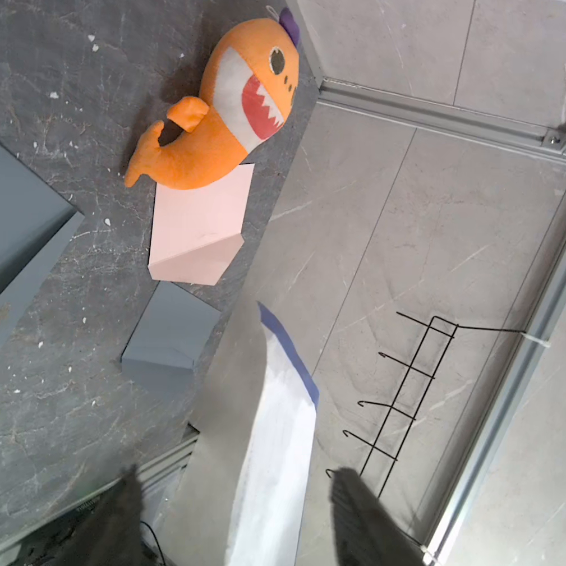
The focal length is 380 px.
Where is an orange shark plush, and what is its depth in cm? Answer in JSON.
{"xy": [240, 109], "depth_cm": 39.0}
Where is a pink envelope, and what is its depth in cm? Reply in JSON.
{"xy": [196, 243], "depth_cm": 53.7}
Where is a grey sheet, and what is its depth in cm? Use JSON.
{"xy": [177, 322], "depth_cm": 58.0}
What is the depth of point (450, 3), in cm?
45.3
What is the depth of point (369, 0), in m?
0.503
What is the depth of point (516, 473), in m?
0.607
